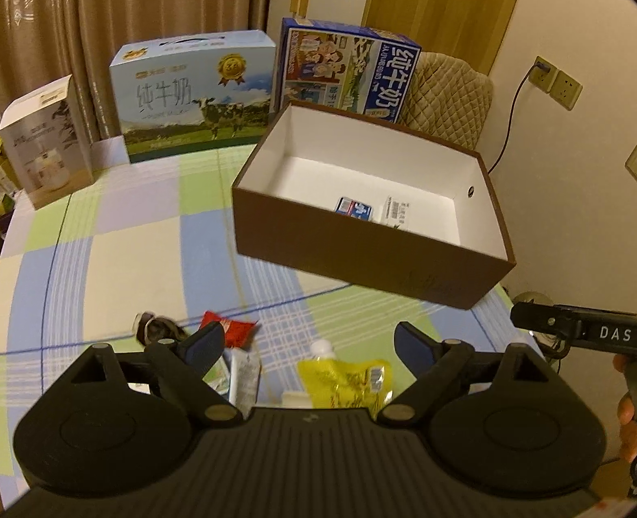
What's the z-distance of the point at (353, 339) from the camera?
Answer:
Its depth is about 13.9 in.
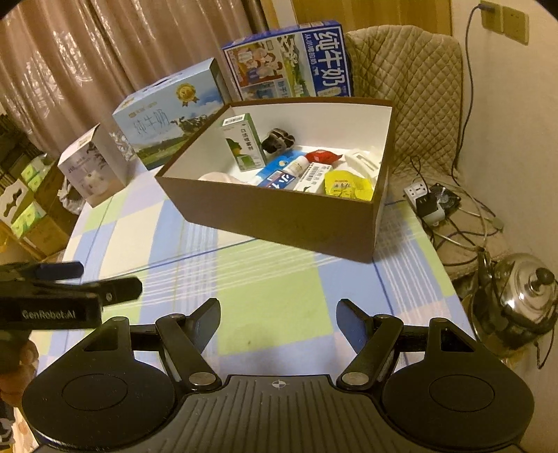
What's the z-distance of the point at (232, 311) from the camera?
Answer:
Its depth is about 13.6 in.
